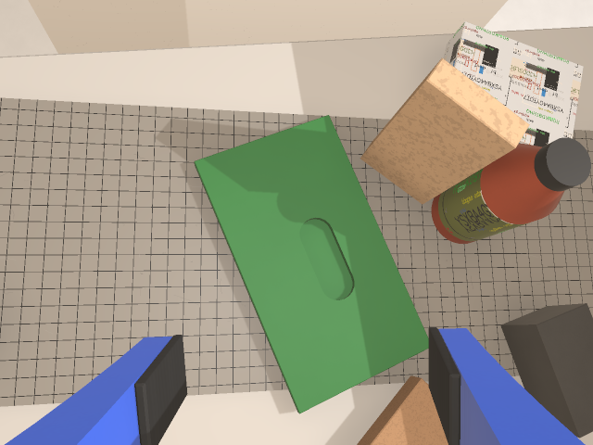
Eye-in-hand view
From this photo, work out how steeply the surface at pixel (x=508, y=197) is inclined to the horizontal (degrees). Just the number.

65

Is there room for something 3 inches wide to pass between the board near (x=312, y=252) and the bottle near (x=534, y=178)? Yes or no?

no

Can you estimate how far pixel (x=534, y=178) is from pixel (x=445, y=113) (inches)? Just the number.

3

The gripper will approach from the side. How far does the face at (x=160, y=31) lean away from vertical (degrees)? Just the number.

0

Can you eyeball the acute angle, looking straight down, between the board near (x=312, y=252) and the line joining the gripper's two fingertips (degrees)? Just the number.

67

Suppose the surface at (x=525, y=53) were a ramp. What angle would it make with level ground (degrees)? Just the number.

0

